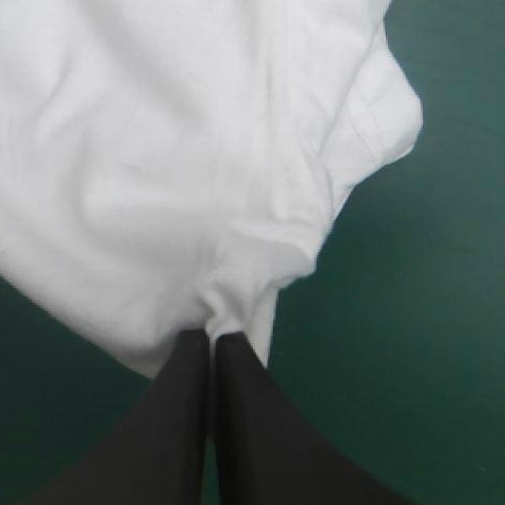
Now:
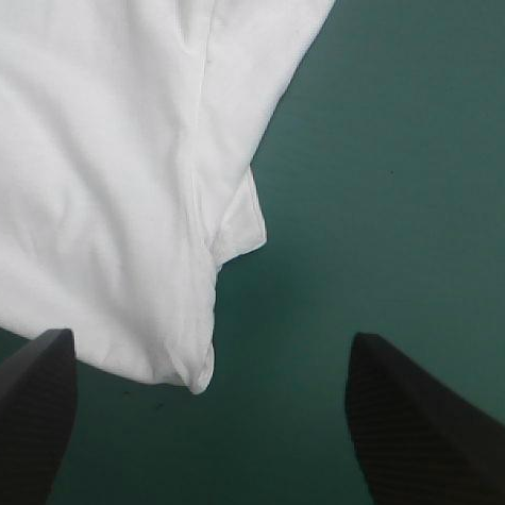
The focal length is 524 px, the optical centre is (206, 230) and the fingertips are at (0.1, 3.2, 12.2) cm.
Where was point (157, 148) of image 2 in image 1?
out of view
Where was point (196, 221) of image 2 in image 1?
[287, 93]
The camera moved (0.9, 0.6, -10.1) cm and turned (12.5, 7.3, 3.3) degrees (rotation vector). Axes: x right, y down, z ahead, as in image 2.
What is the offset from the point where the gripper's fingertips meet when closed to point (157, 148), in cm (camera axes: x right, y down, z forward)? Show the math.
In image 1: out of view, so can't triangulate
Depth by eye: about 27.5 cm
Right of the camera = (x - centre x) * depth / focal length = (157 - 206) * 27.5 / 524 = -2.6 cm
Down from the camera = (y - centre y) * depth / focal length = (148 - 230) * 27.5 / 524 = -4.3 cm
Offset = (right, down, depth) - fingertips = (-2.6, -4.3, 27.5) - (0.1, 3.2, 12.2) = (-2.7, -7.5, 15.3) cm
If I closed now, would that point be between the fingertips? no
